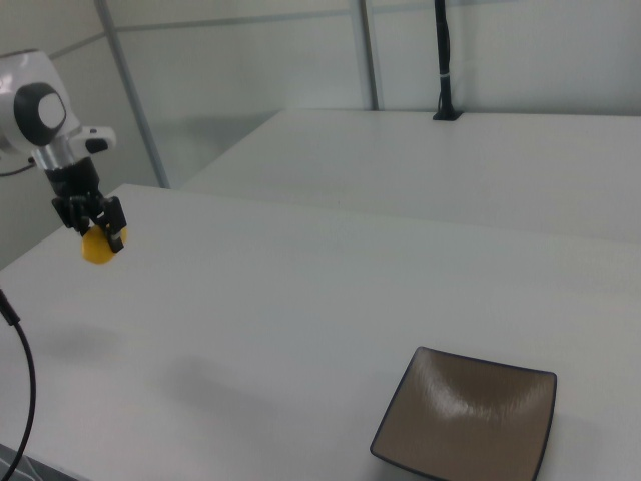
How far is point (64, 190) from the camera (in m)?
0.993
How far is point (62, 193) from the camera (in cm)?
99.8
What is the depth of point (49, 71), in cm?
92.1
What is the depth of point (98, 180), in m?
1.030
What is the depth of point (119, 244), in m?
1.067
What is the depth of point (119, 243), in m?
1.067
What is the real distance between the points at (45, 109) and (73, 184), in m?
0.157
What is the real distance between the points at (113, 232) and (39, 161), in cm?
16.2
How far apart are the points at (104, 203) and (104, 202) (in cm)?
0.3
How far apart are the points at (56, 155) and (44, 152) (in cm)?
1.8
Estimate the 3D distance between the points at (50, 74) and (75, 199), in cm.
21.5
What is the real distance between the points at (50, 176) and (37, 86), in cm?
16.6
